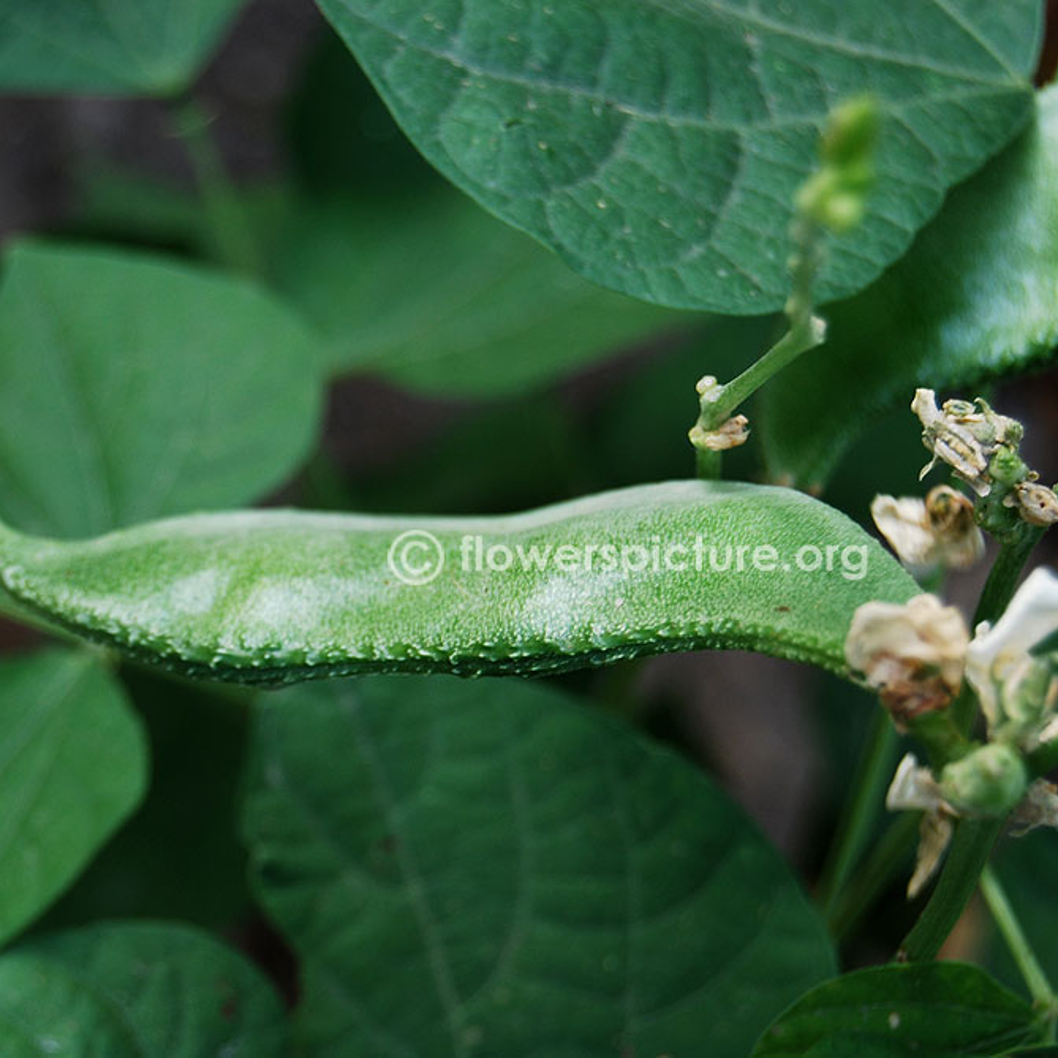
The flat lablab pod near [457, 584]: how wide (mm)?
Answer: about 15 millimetres
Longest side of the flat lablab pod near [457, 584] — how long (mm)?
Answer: about 91 millimetres
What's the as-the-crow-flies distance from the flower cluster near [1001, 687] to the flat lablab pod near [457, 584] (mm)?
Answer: about 54 millimetres
